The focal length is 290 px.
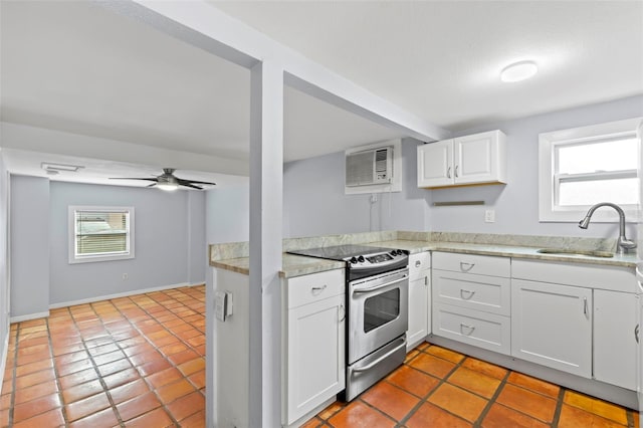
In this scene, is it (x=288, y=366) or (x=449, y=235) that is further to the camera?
(x=449, y=235)

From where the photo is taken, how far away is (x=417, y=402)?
6.37ft

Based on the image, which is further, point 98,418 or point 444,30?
point 98,418

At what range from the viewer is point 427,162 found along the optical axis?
3.15 meters

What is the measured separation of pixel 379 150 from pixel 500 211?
1.54m

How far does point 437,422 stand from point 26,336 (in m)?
4.41

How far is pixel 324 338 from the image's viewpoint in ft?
5.77

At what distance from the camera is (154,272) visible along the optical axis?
5504 mm

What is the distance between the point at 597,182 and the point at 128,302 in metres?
6.10

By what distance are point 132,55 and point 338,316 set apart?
6.39ft

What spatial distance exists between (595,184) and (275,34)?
2843 mm

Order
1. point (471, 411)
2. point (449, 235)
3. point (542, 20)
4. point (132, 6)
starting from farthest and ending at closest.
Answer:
point (449, 235), point (471, 411), point (542, 20), point (132, 6)

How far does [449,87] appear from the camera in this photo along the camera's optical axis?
2.20 m

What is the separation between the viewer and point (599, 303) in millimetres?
1935

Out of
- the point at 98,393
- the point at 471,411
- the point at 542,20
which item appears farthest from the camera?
the point at 98,393

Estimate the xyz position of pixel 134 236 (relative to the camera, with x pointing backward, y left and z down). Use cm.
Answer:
(-531, 339, 41)

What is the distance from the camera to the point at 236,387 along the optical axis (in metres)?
1.66

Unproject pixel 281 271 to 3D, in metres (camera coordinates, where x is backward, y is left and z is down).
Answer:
(-1.54, 0.21, 0.30)

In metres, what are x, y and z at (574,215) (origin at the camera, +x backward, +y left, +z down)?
(-2.54, -2.19, 0.01)

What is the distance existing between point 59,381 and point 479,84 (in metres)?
4.00

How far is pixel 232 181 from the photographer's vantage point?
4.99m

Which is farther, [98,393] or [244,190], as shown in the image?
[244,190]

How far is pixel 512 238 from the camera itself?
2867 millimetres
